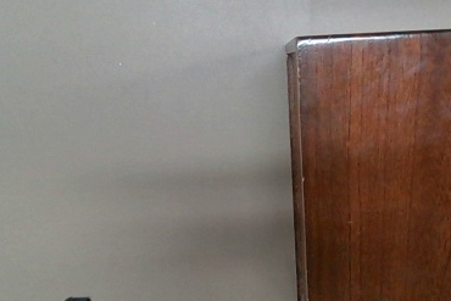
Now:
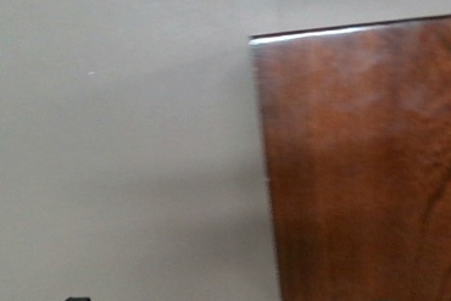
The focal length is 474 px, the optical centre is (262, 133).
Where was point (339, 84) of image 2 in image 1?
[380, 90]
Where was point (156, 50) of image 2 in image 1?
[186, 45]
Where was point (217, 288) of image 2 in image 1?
[231, 285]
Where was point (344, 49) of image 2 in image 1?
[388, 55]
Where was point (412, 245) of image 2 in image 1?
[441, 253]
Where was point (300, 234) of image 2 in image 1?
[332, 236]
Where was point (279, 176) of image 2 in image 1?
[315, 177]
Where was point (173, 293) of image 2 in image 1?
[187, 288]
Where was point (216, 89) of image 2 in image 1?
[243, 88]
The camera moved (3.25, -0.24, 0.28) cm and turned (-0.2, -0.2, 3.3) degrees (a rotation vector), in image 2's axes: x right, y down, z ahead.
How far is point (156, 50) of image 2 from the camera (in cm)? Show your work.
In image 1: (186, 45)
Lens distortion: small
With the camera's turn undone = (186, 45) rotated by (0.2, 0.2, -3.3) degrees = (183, 48)
Shift in x = 183 − 156 = 27 px
Pixels from centre = 183 − 262 = -79 px
Depth = (focal length × move right − pixels from centre × move ahead) ÷ shift = (474 × 3.25 − (-79) × 0.28) ÷ 27 = (1540.5 − (-22.12)) ÷ 27 = 1562.62 ÷ 27 = 57.9 cm
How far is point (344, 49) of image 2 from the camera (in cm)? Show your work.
In image 1: (388, 55)
Lens distortion: small
With the camera's turn undone = (388, 55) rotated by (0.2, 0.2, -3.3) degrees = (385, 46)
Shift in x = 385 − 344 = 41 px
Pixels from centre = 385 − 262 = 123 px
Depth = (focal length × move right − pixels from centre × move ahead) ÷ shift = (474 × 3.25 − 123 × 0.28) ÷ 41 = (1540.5 − 34.44) ÷ 41 = 1506.06 ÷ 41 = 36.7 cm
